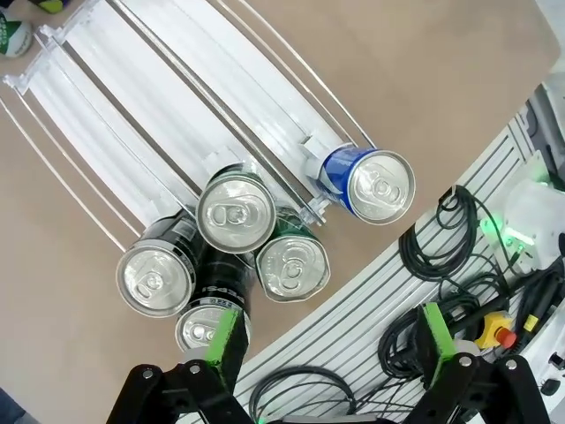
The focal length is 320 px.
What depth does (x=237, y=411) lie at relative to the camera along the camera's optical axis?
3.01 inches

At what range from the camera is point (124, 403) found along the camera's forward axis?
7.7 cm

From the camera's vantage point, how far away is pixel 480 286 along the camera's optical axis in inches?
22.65

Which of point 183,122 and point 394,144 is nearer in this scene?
point 183,122

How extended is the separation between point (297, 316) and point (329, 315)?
193 mm

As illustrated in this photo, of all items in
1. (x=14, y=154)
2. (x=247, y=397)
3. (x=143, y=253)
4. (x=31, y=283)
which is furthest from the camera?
(x=247, y=397)

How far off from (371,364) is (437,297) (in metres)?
0.194

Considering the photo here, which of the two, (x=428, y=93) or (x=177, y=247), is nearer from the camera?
(x=177, y=247)

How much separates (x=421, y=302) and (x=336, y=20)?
20.34 inches

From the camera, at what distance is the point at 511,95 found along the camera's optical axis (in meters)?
0.354

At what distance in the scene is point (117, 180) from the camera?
31.4 cm

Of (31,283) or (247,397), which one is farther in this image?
(247,397)

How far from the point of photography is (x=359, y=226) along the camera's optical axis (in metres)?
0.367

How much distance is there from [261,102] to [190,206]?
0.430 ft

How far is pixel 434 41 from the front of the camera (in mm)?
328

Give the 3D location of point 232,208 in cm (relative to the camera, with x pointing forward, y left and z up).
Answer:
(19.9, 3.1, 0.4)

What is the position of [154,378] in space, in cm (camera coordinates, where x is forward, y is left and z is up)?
(9.0, 4.1, -5.3)

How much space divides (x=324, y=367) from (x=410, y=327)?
0.625ft

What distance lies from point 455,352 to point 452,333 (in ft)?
1.839

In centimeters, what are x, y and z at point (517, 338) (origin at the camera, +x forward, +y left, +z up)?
(61.5, -60.2, -31.4)

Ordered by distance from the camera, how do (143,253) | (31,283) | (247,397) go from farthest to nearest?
1. (247,397)
2. (31,283)
3. (143,253)

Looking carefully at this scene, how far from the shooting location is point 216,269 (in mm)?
262

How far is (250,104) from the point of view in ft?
1.032
